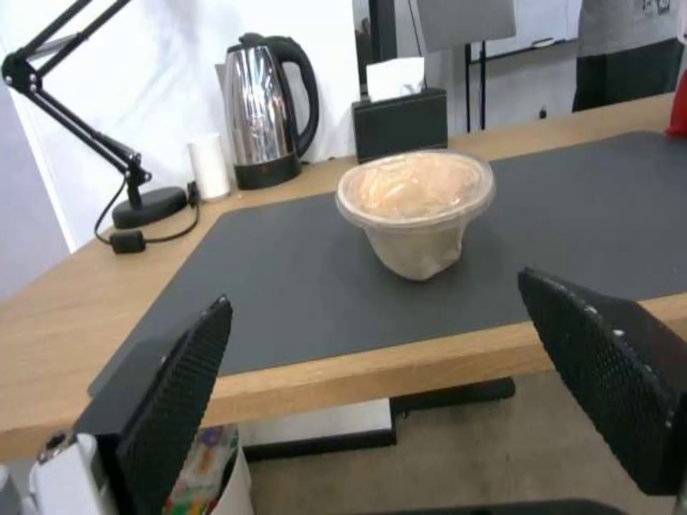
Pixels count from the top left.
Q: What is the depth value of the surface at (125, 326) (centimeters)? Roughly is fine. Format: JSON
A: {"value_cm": 37}
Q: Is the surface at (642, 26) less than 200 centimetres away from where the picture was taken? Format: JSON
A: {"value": true}
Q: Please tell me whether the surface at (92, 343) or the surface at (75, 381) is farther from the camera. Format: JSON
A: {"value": "surface at (92, 343)"}
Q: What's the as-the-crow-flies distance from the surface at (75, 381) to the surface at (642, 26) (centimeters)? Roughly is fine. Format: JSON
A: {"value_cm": 142}
